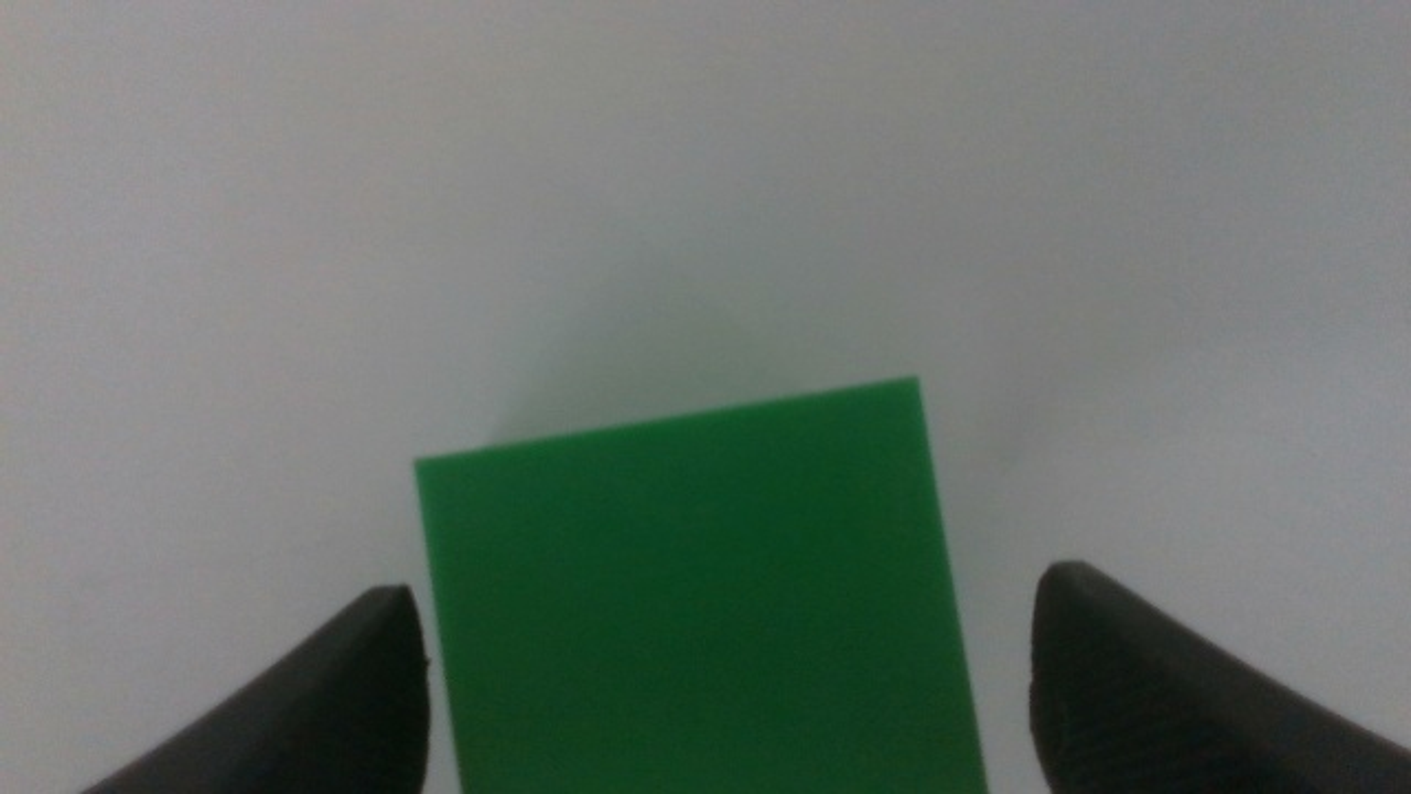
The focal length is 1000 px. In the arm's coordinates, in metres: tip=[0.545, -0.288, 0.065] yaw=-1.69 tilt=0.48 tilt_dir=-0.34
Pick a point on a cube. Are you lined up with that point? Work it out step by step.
Cube: pixel (695, 596)
Spot straight below the gripper: (747, 641)
Gap right in the picture ≈ -0.008 m
Gap up in the picture ≈ 0.007 m
Picture right, in the arm's axes = (cos(yaw), sin(yaw)) = (cos(-1.69), sin(-1.69)) = (-0.119, -0.993)
Picture up, in the arm's axes = (-sin(yaw), cos(yaw)) = (0.993, -0.119)
Move = gap right × picture right + gap up × picture up = -0.008 × (-0.119, -0.993) + 0.007 × (0.993, -0.119) = (0.008, 0.007) m
Target = tip + move = (0.545, -0.288) + (0.008, 0.007) = (0.553, -0.281) m
Distance to move = √(0.008² + 0.007²) = 0.011 m
Lined up (within 0.02 m)? 0.011 < 0.02, so yes
